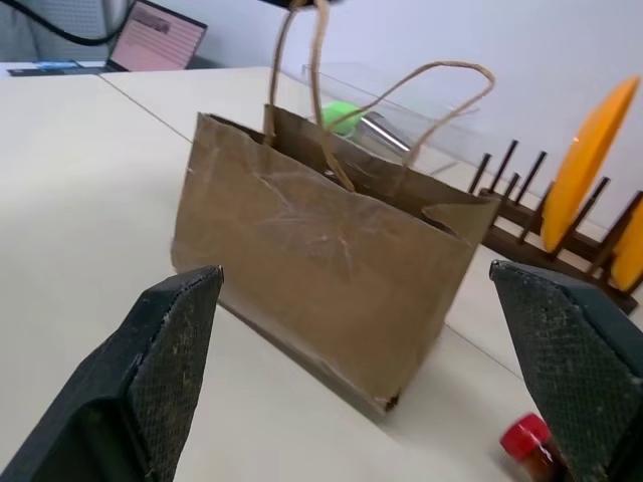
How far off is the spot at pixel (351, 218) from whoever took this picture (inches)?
8.9 inches
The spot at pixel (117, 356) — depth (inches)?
2.4 inches
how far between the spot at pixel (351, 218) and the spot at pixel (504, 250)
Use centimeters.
28.9 centimeters
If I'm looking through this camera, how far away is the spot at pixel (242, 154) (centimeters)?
25.2 centimeters
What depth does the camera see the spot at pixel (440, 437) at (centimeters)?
24.5 centimeters
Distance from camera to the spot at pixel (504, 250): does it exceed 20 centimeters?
yes
